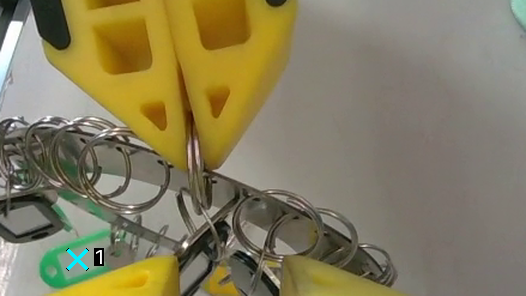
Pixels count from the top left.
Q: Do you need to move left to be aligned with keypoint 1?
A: yes
